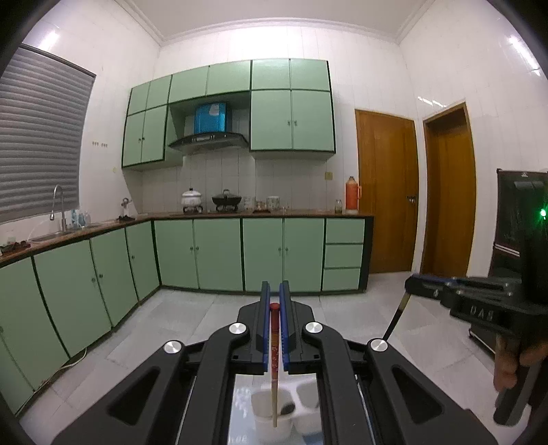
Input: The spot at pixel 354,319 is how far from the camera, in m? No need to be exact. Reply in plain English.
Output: Roughly 1.5 metres from the viewpoint.
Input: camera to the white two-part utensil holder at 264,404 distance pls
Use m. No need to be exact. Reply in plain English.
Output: The camera is 0.3 metres from the white two-part utensil holder at 264,404.
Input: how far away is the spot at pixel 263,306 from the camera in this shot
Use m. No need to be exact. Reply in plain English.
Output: Depth: 0.1 metres.
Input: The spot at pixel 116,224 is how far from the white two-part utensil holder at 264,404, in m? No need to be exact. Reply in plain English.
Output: They're about 1.7 metres apart.
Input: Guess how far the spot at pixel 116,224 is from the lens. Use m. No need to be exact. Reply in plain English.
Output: About 1.4 metres.
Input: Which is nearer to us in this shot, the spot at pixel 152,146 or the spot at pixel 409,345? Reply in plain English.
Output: It looks like the spot at pixel 409,345 is nearer.
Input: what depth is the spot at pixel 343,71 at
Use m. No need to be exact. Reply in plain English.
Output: Approximately 2.0 metres.
